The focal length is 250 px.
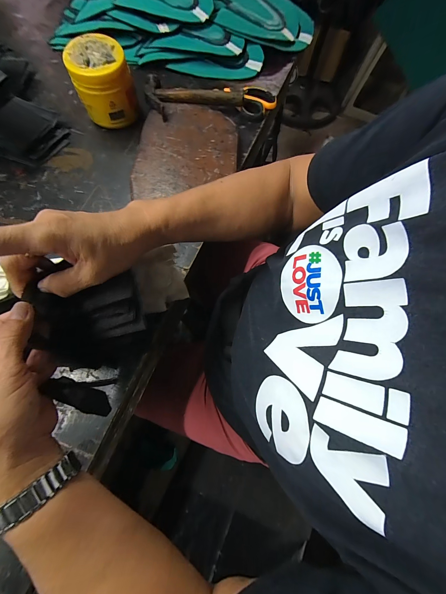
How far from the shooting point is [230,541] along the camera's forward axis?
470mm

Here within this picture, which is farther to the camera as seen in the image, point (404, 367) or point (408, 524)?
point (404, 367)

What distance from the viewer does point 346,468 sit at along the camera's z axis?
0.149 m

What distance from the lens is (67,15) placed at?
1.831ft

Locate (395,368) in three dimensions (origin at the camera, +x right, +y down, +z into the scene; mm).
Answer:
(105, 43, 150)

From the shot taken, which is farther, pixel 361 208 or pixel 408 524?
pixel 361 208

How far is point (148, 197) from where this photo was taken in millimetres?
404

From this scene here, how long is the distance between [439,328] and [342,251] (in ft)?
0.280

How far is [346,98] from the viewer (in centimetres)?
137.2

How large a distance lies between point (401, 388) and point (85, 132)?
615 mm

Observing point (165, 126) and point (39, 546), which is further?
point (165, 126)

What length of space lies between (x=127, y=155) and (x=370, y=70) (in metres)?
1.500

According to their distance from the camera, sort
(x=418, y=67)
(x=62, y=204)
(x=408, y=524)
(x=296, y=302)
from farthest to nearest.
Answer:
1. (x=418, y=67)
2. (x=62, y=204)
3. (x=296, y=302)
4. (x=408, y=524)

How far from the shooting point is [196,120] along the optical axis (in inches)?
18.10

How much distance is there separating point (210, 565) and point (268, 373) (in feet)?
1.573

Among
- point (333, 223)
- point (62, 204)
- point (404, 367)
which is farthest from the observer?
point (62, 204)

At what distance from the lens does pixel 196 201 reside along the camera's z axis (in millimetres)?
271

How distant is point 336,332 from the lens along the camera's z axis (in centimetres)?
19.8

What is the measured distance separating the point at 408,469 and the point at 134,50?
0.777 meters

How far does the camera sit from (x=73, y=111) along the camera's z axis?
48.1 centimetres

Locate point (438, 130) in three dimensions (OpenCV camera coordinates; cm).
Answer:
(14.0, -10.8, 16.1)

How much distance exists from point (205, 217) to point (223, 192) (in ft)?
0.134

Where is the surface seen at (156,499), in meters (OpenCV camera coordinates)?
(-0.235, 0.719, 0.880)
